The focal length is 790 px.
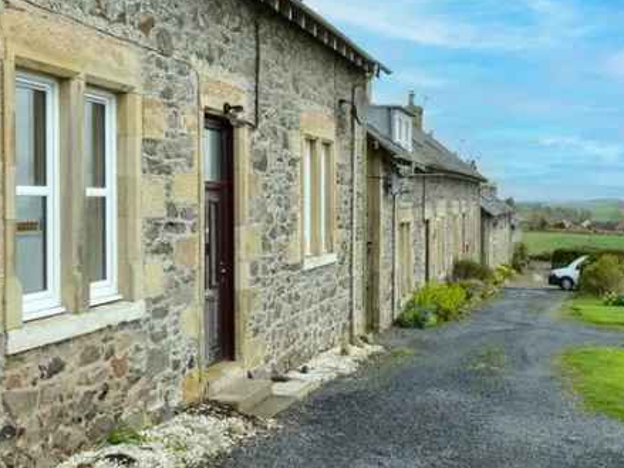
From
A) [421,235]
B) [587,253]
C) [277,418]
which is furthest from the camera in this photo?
[587,253]

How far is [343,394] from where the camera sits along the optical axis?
31.4 feet

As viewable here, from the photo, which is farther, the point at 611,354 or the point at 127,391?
the point at 611,354

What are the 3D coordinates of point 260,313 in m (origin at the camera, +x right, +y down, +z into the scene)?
(-0.62, 0.97, 9.78)

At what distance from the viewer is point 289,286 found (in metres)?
10.8

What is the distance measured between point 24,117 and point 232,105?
3199 millimetres

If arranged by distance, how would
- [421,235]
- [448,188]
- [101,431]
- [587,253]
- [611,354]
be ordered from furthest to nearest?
[587,253] → [448,188] → [421,235] → [611,354] → [101,431]

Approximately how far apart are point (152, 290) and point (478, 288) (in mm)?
21198

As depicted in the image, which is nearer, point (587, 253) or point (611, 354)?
point (611, 354)

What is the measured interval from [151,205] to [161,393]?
1.73 m

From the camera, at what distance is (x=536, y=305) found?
85.8 ft

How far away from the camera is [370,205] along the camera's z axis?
1608cm

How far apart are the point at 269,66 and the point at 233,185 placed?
5.65 ft

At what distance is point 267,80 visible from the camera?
981cm

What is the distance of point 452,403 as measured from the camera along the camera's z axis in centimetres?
931

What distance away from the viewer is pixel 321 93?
39.2 ft

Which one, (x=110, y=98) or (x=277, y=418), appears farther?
(x=277, y=418)

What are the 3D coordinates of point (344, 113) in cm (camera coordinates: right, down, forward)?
(55, -201, 1316)

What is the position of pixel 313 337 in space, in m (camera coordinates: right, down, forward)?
(0.03, 1.55, 11.88)

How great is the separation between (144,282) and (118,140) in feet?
4.09

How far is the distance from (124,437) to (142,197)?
2.01 m

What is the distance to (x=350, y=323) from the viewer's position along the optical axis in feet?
45.2

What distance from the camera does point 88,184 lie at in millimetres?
6498
